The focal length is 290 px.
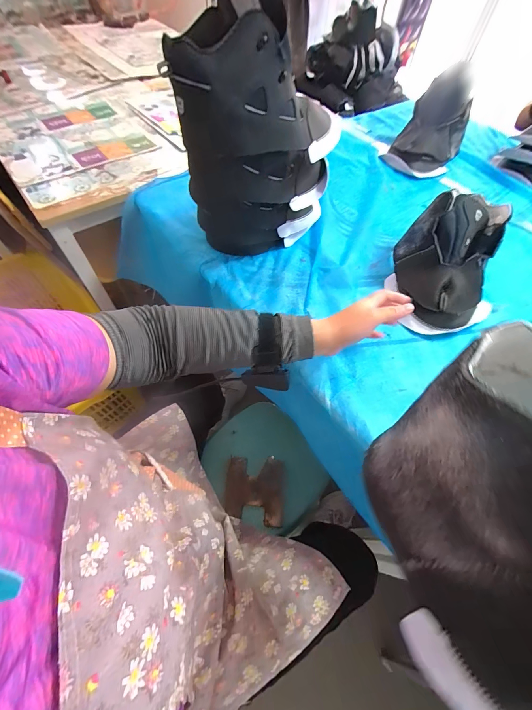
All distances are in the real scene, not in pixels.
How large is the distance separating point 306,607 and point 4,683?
1.450 ft

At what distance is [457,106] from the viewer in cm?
80.9

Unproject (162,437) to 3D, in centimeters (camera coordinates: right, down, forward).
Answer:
(-21.4, 17.1, 60.3)

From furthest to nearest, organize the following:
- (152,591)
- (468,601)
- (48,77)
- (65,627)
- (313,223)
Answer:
(48,77) > (313,223) > (152,591) > (468,601) > (65,627)

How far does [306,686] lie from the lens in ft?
3.544

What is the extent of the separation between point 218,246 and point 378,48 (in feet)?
6.674

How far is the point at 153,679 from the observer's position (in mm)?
203

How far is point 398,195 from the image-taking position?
0.781 metres

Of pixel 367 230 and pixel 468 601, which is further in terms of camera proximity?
pixel 367 230

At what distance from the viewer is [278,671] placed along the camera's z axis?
1.448 feet

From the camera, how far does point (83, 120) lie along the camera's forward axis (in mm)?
838

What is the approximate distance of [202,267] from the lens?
606 mm

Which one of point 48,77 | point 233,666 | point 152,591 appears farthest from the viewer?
point 48,77

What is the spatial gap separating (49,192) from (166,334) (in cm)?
61.6

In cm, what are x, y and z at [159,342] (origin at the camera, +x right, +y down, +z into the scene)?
(-13.2, -1.6, 36.3)

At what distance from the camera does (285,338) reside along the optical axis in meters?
0.387

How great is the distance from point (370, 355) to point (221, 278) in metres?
0.326

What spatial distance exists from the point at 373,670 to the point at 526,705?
4.086 feet

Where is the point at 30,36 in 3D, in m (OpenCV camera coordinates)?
(-0.847, -1.145, 1.051)

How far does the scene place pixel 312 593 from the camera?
47.6cm

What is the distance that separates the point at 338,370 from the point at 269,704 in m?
1.393

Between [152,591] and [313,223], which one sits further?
[313,223]

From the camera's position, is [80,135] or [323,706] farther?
[323,706]
